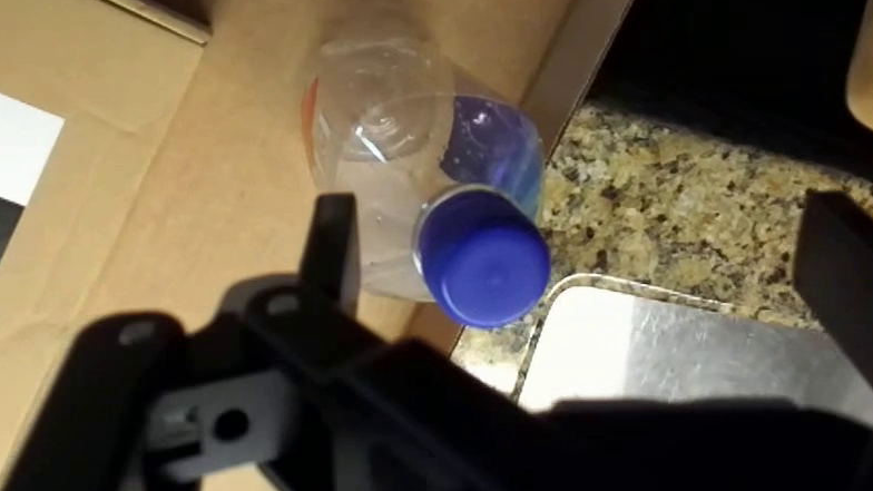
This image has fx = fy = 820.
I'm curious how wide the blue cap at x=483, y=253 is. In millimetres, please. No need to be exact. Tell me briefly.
29mm or so.
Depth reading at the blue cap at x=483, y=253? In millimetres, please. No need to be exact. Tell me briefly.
About 191mm from the camera.
